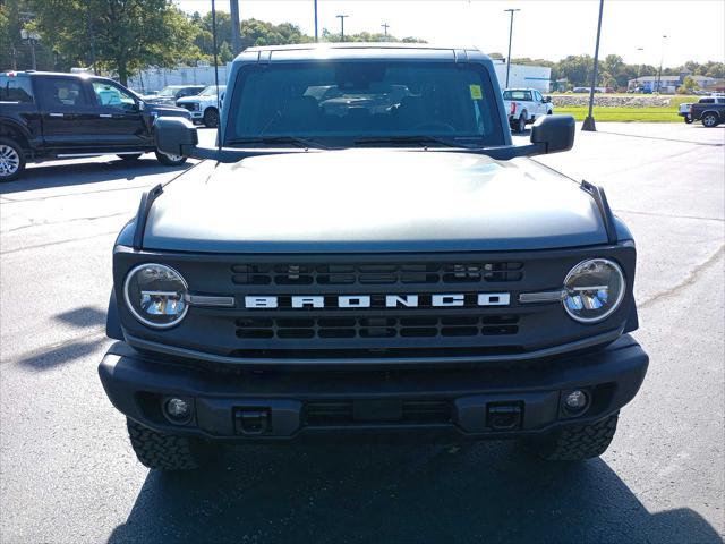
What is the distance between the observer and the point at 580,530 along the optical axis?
268cm

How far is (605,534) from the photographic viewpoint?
2.66 m

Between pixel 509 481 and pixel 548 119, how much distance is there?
78.7 inches

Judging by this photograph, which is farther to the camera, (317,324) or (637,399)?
(637,399)

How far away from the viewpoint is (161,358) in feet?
7.82

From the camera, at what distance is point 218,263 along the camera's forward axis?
7.36 feet

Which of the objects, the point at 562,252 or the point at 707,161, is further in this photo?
the point at 707,161

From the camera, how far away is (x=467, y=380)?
2309 millimetres

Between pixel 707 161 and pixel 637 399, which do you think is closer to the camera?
pixel 637 399

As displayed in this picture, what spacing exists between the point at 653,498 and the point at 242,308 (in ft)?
6.69

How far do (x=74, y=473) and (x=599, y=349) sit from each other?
244 centimetres

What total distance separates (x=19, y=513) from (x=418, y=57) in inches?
124

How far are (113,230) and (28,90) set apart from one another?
5931mm

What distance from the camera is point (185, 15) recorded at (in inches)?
1528

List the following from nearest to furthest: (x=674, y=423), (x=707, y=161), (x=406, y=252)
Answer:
(x=406, y=252)
(x=674, y=423)
(x=707, y=161)

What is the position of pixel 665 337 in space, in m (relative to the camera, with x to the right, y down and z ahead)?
(2.29, 0.49, 4.92)

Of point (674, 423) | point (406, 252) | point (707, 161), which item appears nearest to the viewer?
point (406, 252)

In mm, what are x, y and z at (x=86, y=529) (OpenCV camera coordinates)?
(-1138, 1064, 2691)

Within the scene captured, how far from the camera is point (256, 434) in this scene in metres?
2.28

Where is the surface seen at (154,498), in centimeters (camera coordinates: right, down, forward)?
(-92, 100, 290)

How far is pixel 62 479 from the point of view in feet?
9.98

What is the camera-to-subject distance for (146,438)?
8.95 ft

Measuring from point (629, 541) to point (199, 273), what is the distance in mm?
1993
